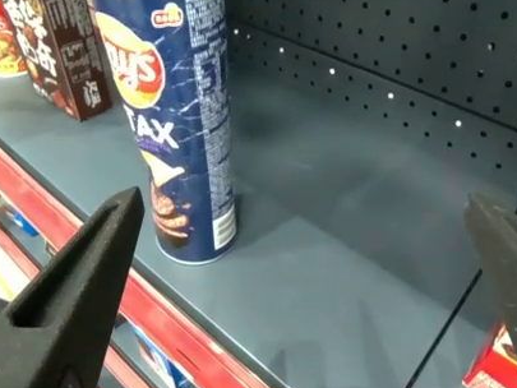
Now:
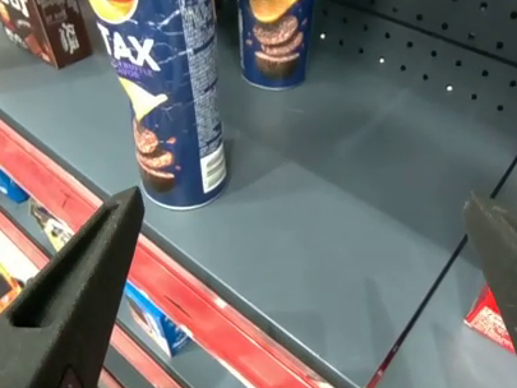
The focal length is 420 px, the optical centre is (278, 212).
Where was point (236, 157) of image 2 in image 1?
[245, 213]
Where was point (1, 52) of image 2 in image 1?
[27, 105]
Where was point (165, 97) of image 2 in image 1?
[182, 170]
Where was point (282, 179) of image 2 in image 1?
[289, 234]
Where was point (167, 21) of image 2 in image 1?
[187, 108]
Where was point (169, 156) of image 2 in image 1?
[183, 218]
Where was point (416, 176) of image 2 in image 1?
[417, 233]
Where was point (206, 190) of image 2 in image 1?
[217, 247]
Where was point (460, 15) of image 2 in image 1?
[458, 81]
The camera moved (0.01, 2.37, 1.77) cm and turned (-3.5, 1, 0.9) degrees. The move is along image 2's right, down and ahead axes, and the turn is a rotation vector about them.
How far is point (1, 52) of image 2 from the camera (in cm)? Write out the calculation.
In image 1: (27, 105)
Lens distortion: small
Corrected for the turn = (27, 105) rotated by (3.5, -1, -0.9) degrees = (10, 80)
Parallax in y = 80 − 52 = 28 px
Pixels from centre = 80 − 212 = -132 px
Depth = (focal length × move down − pixels from centre × move ahead) / parallax = (420 × 2.37 − (-132) × 1.77) / 28 = (995.4 − (-233.64)) / 28 = 1229.04 / 28 = 43.9 cm
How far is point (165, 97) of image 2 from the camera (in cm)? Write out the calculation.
In image 1: (182, 170)
Lens distortion: small
Corrected for the turn = (182, 170) rotated by (3.5, -1, -0.9) degrees = (173, 145)
Parallax in y = 145 − 97 = 48 px
Pixels from centre = 145 − 212 = -67 px
Depth = (focal length × move down − pixels from centre × move ahead) / parallax = (420 × 2.37 − (-67) × 1.77) / 48 = (995.4 − (-118.59)) / 48 = 1113.99 / 48 = 23.2 cm
